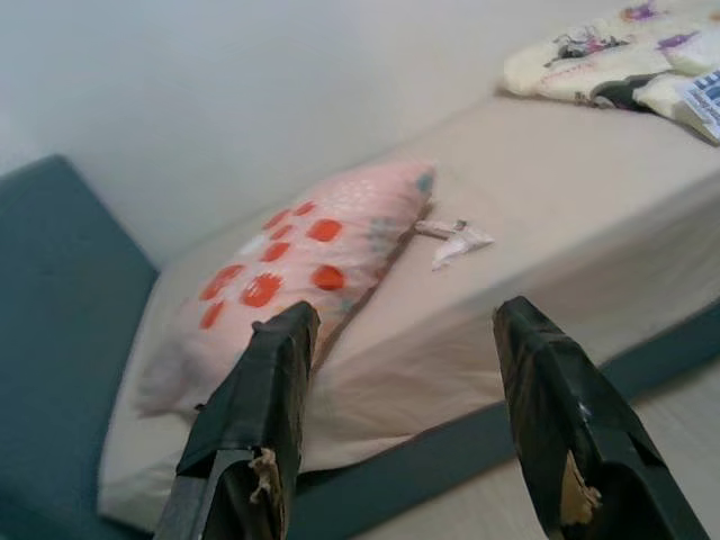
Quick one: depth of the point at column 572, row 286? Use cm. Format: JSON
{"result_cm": 75.0}

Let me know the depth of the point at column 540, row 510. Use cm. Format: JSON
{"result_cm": 7.9}

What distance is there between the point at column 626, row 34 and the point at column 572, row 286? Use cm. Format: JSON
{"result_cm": 96.3}

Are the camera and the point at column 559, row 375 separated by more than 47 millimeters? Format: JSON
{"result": true}

